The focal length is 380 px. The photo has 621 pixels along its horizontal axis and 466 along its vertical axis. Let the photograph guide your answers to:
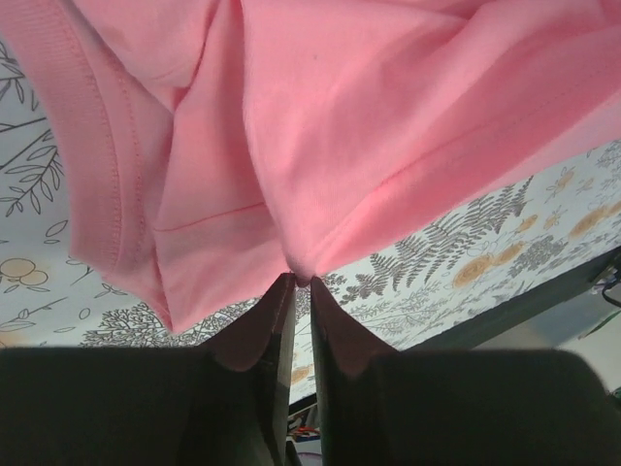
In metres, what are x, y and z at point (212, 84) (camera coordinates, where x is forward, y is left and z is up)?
(0.106, 0.025, 0.042)

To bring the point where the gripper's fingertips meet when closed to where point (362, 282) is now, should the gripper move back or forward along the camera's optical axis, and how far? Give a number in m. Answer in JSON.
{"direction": "forward", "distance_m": 0.101}

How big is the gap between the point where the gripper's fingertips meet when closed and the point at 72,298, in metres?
0.09

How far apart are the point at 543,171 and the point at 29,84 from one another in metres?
0.28

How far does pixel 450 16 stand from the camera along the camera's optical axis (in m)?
0.13

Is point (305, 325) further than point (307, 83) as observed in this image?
Yes

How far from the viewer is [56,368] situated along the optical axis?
3.2 centimetres

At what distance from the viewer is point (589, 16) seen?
161 millimetres

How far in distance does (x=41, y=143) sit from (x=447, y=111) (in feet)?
0.48

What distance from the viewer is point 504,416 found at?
0.03m

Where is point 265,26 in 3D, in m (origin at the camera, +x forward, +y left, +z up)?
(0.101, 0.010, 0.056)

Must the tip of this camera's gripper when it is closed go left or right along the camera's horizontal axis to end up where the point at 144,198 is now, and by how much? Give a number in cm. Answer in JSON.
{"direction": "left", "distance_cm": 5.2}

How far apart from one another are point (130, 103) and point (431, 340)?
0.39m

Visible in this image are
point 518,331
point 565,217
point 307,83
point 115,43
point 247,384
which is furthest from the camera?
point 518,331

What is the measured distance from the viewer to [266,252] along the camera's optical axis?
0.17m

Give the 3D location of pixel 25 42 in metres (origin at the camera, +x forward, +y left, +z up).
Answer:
(0.089, 0.065, 0.046)

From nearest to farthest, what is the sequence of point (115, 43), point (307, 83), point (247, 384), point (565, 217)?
point (247, 384), point (115, 43), point (307, 83), point (565, 217)

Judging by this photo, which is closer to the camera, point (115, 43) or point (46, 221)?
point (115, 43)

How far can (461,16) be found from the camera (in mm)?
135

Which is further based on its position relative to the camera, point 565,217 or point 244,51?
point 565,217

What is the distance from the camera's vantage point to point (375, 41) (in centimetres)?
12.6

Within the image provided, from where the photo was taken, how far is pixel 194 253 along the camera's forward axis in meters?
0.15

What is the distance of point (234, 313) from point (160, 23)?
0.15 meters

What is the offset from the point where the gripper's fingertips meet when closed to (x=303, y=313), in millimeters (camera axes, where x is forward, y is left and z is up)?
(96, -2, -31)

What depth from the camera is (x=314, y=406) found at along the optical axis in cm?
38.2

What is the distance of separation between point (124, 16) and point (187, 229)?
0.230 ft
